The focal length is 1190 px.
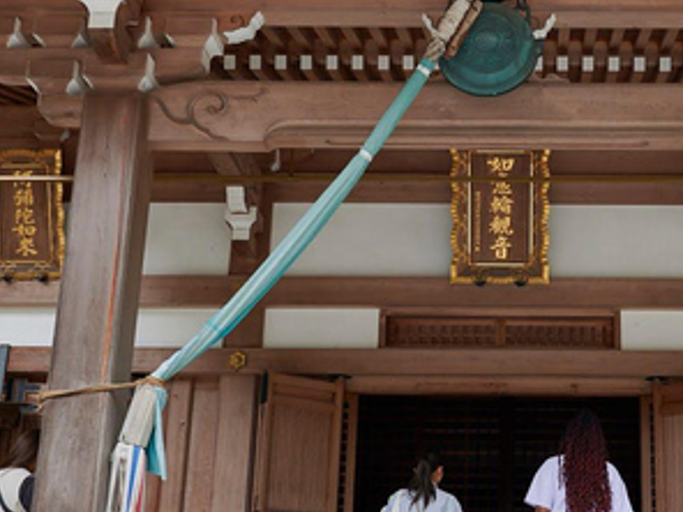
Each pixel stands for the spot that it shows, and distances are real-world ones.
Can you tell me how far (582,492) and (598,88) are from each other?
2218mm

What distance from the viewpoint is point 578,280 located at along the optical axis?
324 inches

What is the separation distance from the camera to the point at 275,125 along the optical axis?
657 centimetres

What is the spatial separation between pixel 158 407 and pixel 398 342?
3.03 m

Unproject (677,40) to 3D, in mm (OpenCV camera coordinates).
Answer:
(1948, -1261, 6751)

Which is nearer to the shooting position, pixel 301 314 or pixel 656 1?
pixel 656 1

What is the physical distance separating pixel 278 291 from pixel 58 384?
8.86ft

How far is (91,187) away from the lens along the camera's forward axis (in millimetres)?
6261

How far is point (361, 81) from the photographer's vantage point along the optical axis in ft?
23.5

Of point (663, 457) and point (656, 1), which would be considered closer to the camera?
point (656, 1)

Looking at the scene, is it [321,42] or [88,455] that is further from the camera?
[321,42]

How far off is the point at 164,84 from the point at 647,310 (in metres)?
3.70

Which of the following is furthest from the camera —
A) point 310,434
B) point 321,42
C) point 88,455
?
point 310,434

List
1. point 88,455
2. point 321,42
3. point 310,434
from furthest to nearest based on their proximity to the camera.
1. point 310,434
2. point 321,42
3. point 88,455

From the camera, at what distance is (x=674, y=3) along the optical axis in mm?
6028

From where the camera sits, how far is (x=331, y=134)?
21.8 ft

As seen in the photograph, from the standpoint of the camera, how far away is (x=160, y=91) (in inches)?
257

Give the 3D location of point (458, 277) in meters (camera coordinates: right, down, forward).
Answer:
(0.81, 0.15, 8.26)

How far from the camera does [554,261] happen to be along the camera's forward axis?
27.4 ft

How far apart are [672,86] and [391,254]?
2855 millimetres

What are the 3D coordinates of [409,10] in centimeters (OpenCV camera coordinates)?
(36, -128, 624)

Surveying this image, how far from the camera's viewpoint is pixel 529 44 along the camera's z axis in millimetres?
6159

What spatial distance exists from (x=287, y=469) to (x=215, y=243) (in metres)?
1.72
